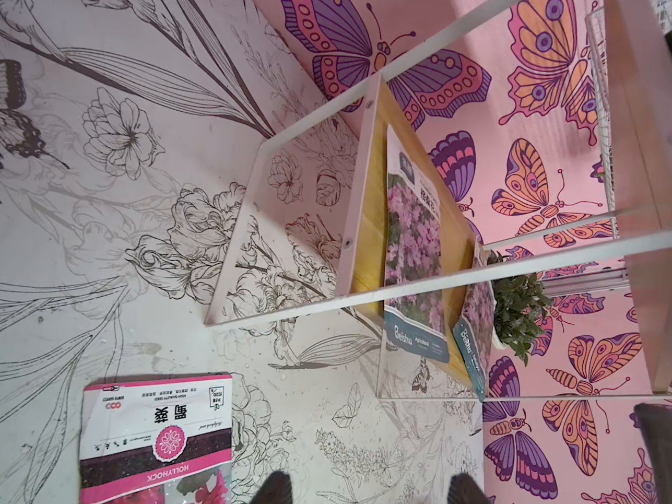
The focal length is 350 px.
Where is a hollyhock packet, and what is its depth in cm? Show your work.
Position in the image: (155, 428)
Edges: (81, 491), (226, 496)
Size in the image = √((226 - 81)² + (496 - 491)²) = 145 px
Actual size ≈ 10.6 cm
Distance = focal length × actual size / size in the image = 350 × 10.6 / 145 = 25.6 cm
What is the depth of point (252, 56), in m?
0.407
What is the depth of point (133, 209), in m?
0.276
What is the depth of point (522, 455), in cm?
84.7
